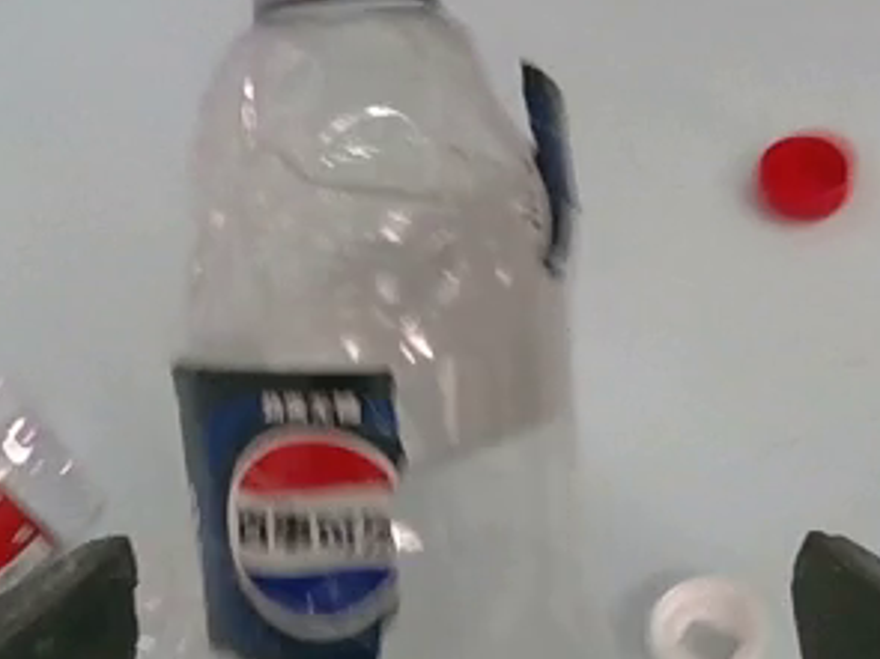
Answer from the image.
Q: To get to the red cap at (806, 171), does the white cap at (705, 624) need to travel up or down in the frame? Return JSON.
A: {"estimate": "up"}
Q: Hey, quick question: would the red cap at (806, 171) be too wide for the gripper if the fingers open to 16 mm? Return JSON.
A: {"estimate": true}
Q: which direction does the white cap at (705, 624) have to move sideways to be centered in the pic? Return JSON.
A: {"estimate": "left"}
Q: Picture the camera frozen in place: which way must the red cap at (806, 171) move to reach the horizontal centre of the image? Return JSON.
A: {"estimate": "left"}
